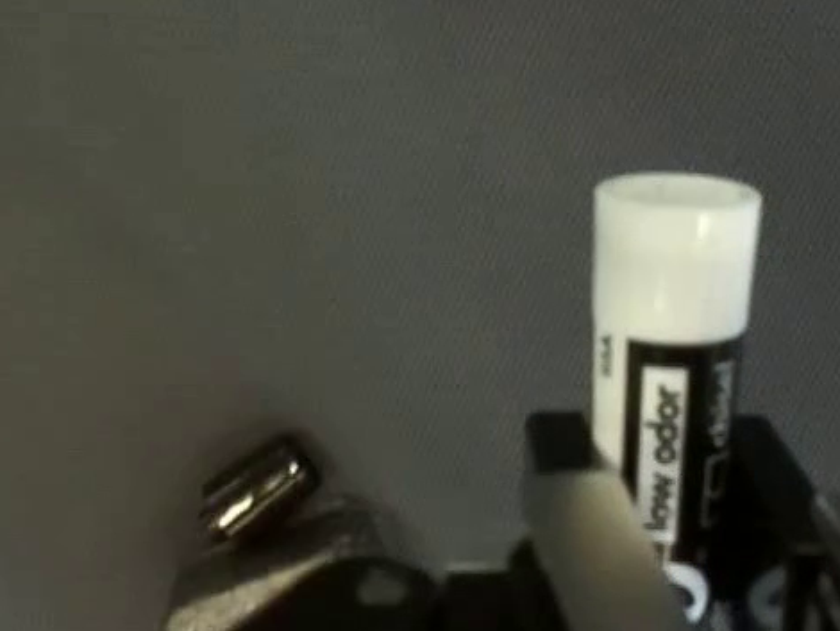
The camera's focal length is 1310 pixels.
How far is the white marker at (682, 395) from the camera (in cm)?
14.9
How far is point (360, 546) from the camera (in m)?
0.304
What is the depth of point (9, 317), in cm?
30.3
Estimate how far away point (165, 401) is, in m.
0.310
